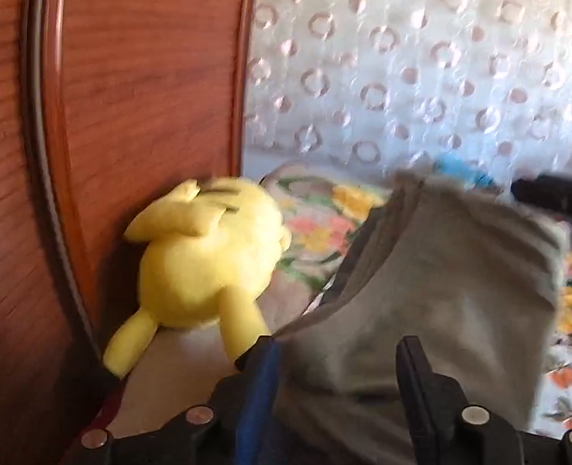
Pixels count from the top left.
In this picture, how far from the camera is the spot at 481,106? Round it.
60 inches
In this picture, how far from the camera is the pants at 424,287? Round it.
7 inches
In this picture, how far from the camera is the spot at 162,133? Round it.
25 inches
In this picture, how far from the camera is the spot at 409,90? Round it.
63 inches
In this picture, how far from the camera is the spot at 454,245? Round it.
7 inches
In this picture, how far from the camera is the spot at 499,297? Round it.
6 inches
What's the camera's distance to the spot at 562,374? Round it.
10 inches
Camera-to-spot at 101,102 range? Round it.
18 inches
